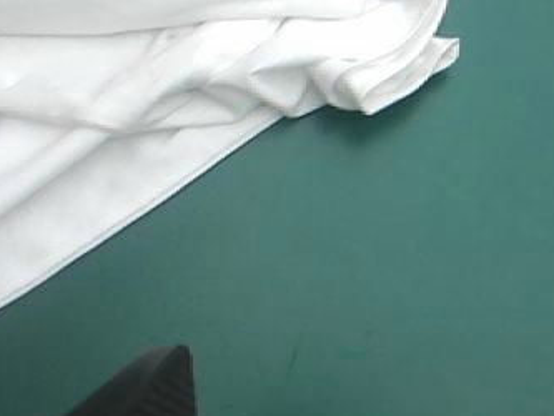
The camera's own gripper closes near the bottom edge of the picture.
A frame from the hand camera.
Figure out whether the cloth at x=50, y=89 lies left or right of the hand. Format: JSON
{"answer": "left"}
Give the along-axis distance from the fingertip plane to the cloth at x=50, y=89. Answer in centimetres. Format: JSON
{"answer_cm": 29.8}
